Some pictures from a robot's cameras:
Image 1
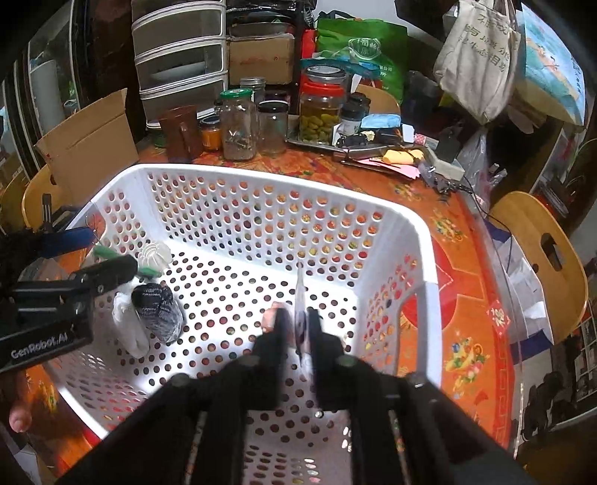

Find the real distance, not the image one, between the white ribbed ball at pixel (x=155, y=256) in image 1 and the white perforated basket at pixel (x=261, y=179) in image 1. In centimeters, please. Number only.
16.1

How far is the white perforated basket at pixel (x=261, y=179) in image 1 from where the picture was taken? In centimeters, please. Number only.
18.2

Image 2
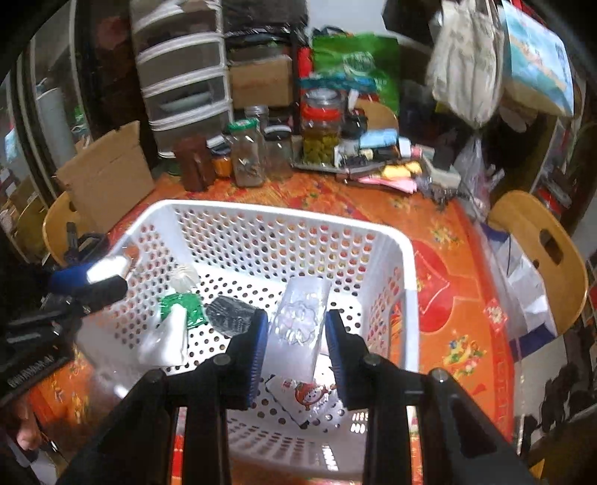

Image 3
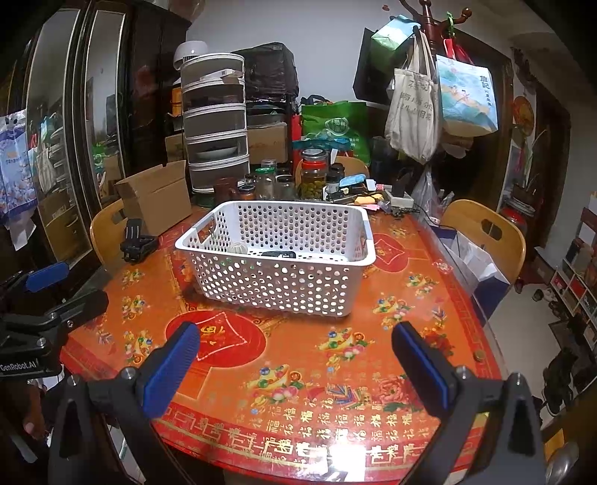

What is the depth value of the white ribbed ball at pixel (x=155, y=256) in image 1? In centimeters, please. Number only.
23.6

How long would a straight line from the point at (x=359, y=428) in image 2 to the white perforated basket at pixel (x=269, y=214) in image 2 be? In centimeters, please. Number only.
22.5

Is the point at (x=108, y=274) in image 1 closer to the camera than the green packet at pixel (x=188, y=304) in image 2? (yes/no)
Yes.

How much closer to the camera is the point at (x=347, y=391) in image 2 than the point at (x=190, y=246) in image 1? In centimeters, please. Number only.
20.6

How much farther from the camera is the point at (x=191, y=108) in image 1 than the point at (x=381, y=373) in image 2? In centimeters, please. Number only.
30.5

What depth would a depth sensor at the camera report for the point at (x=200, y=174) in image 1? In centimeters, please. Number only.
19.2

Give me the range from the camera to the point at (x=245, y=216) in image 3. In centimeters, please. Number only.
50.3

